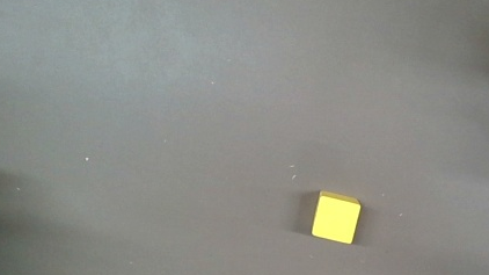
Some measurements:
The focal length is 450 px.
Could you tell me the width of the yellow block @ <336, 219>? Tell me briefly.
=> 2.0 inches
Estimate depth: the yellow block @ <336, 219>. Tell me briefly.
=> Roughly 21.2 inches from the viewpoint.
